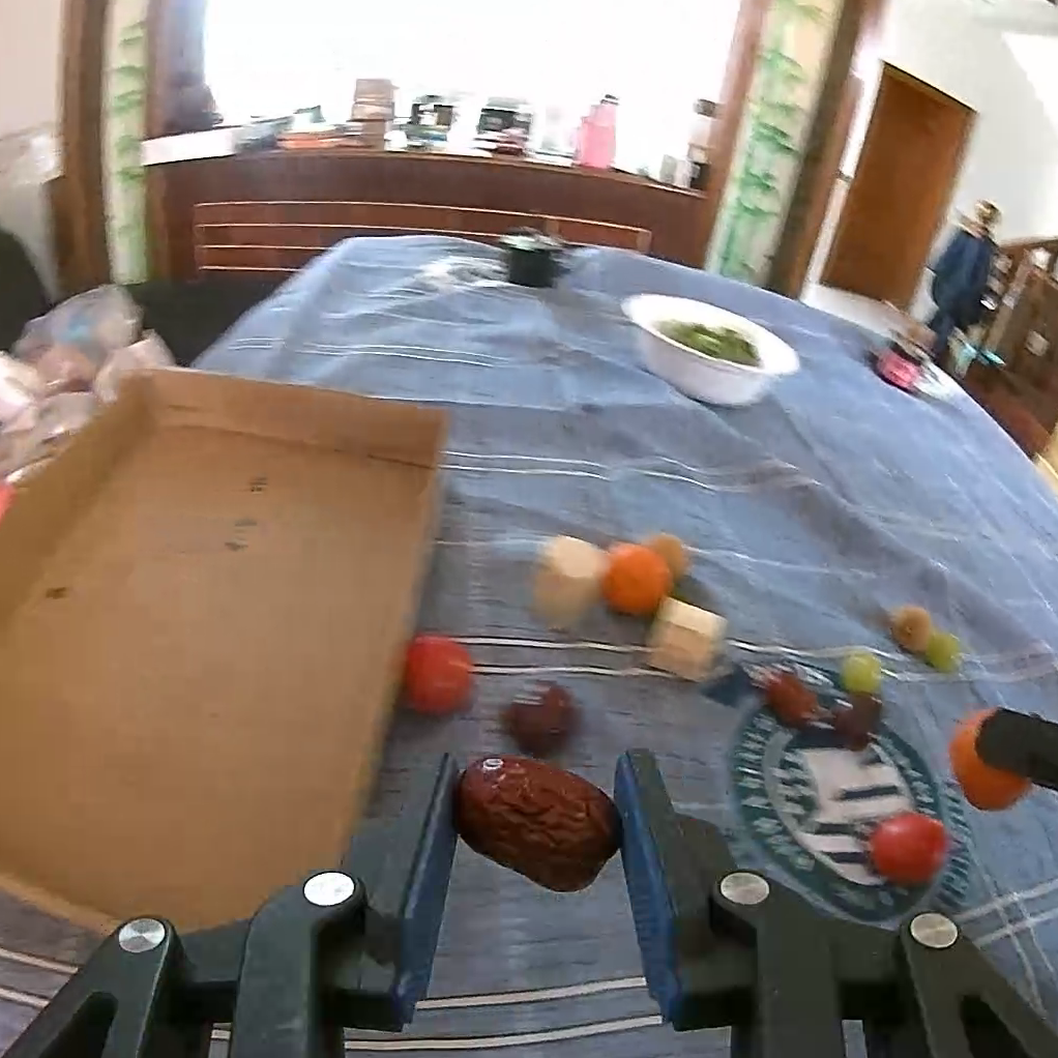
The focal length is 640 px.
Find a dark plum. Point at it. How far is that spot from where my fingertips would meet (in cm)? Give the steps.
Where the fingertips would meet: pixel (533, 770), depth ≈ 13.1 cm
Dark plum: pixel (540, 714), depth ≈ 24.3 cm
Forward = object depth - fingertip depth = 24.3 - 13.1 = 11.2 cm
Right of the fingertips ≈ 0.2 cm
Down from the fingertips ≈ 0.8 cm
Straight-line distance = √(forward² + right² + down²) = √(11.2² + 0.2² + 0.8²) = 11.2 cm
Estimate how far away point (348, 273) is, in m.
0.599
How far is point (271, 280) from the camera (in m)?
1.167
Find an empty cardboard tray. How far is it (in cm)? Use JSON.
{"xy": [130, 628], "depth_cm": 24.8}
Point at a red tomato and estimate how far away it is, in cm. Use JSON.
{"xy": [910, 847], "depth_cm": 21.5}
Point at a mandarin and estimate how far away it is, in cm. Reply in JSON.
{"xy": [987, 775], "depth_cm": 16.6}
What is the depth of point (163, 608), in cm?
26.0
